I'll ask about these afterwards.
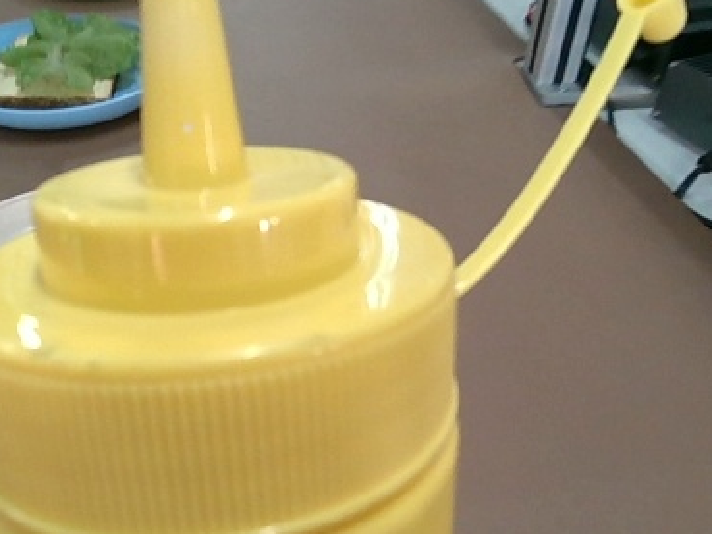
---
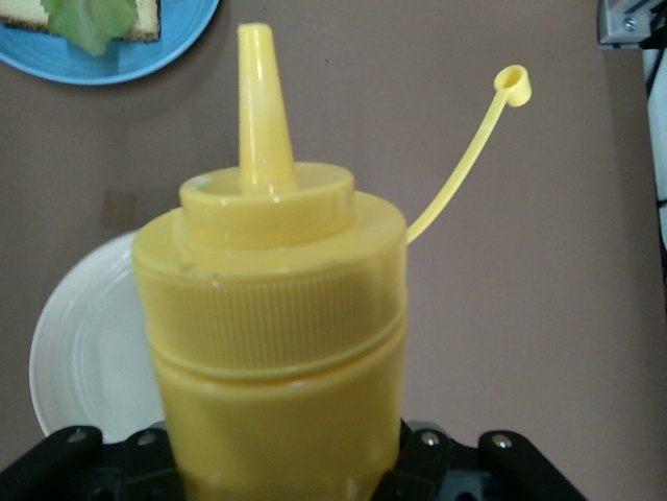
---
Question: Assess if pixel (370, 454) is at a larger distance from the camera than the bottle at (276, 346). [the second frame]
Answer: yes

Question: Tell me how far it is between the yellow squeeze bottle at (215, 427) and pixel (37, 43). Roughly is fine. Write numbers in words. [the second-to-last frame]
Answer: six hundred forty-seven millimetres

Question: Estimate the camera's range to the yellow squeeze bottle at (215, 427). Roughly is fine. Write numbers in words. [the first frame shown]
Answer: sixty-three millimetres

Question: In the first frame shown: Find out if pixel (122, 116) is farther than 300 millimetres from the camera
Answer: yes

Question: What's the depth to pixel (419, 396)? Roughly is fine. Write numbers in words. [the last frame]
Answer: three hundred twenty-eight millimetres

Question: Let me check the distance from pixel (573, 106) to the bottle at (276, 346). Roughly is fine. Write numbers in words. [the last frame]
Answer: three hundred eighty-five millimetres

